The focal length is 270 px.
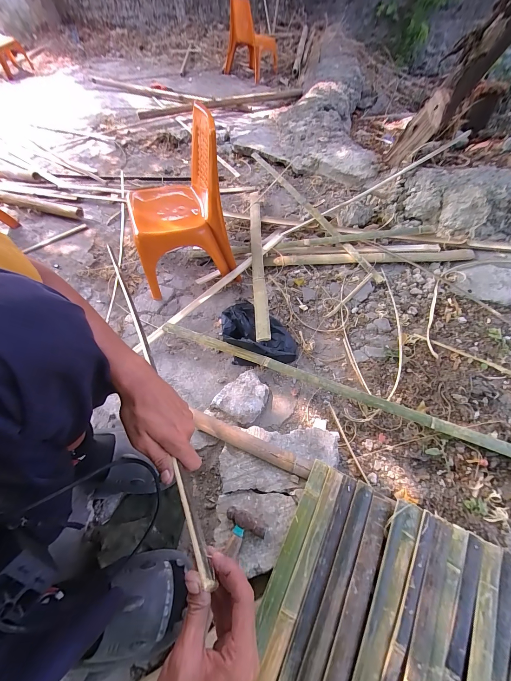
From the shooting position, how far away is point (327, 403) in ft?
2.240

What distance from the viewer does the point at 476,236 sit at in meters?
0.863

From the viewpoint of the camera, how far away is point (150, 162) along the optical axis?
1.578m

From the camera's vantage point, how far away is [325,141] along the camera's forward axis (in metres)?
1.266

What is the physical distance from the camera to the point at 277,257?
94.2 cm

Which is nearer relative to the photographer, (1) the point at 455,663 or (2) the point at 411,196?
(1) the point at 455,663

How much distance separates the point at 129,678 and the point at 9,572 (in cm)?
39.8

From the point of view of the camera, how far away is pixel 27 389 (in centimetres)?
22.9

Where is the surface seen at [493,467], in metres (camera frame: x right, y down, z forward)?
(0.513, 0.274, 0.580)

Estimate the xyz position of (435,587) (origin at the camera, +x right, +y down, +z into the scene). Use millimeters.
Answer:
(300, 412, 448)

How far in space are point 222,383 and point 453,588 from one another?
0.581 metres

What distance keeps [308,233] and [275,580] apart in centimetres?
103.0

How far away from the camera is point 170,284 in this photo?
97.0cm

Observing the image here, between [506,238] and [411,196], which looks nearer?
[506,238]

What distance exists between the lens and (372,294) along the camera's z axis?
82.4cm

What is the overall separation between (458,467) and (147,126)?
250.2 centimetres

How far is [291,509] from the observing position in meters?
0.514

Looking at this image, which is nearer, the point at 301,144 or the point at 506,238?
the point at 506,238

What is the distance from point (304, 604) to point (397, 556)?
7.06 inches

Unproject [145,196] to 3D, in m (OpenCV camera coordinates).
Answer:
(-0.366, -0.480, 0.895)

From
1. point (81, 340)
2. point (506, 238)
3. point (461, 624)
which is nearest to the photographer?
point (81, 340)

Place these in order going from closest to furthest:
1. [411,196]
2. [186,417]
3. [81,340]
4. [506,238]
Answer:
[81,340] < [186,417] < [506,238] < [411,196]

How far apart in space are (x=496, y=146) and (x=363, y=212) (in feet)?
1.873
